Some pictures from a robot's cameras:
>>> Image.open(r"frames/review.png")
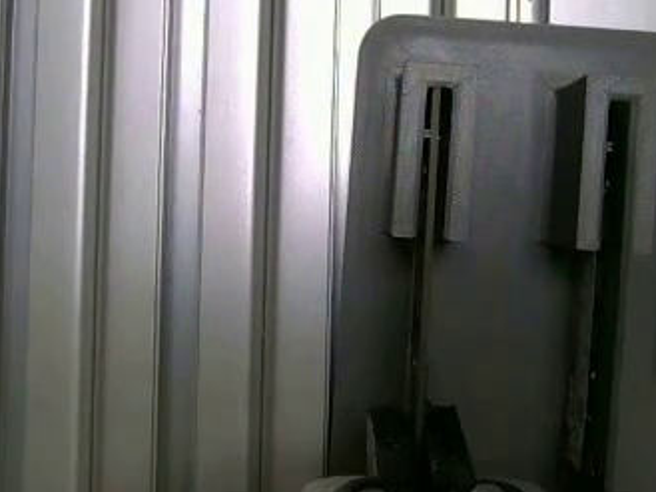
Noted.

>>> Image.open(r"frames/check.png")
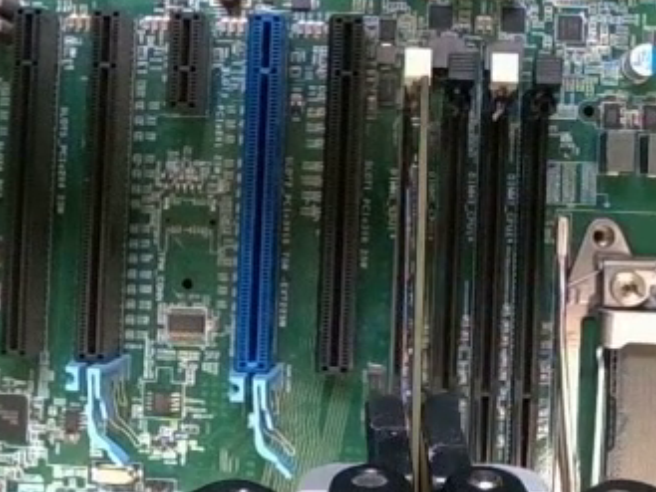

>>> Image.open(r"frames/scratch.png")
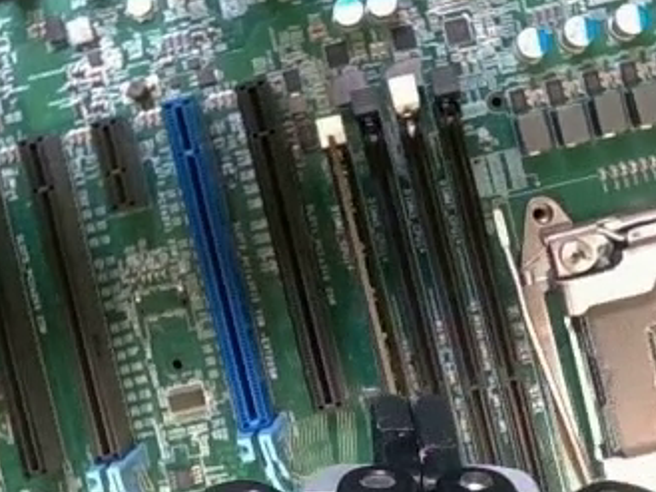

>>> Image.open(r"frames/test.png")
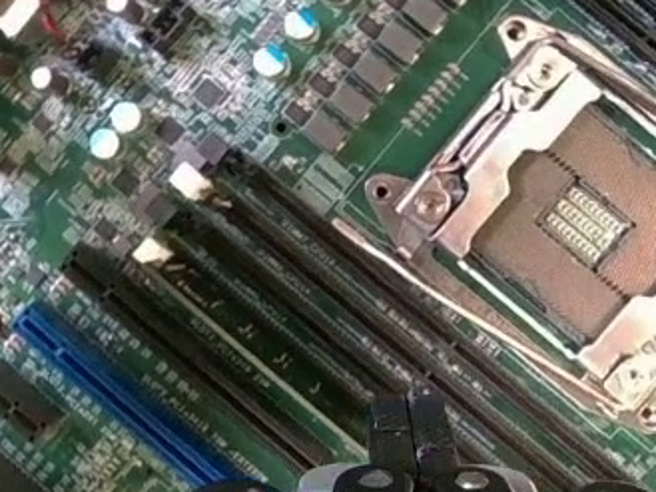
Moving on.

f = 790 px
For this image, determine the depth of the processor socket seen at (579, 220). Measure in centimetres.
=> 20.7 cm
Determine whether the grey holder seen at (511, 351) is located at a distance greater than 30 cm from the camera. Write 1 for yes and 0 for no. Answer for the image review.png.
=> 0
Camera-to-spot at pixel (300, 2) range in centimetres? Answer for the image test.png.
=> 21.1 cm
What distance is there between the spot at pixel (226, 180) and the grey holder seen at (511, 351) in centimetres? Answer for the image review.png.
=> 7.6 cm
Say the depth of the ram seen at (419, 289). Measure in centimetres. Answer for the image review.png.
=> 16.4 cm
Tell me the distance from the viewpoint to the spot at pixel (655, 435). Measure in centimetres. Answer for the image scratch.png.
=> 21.0 cm
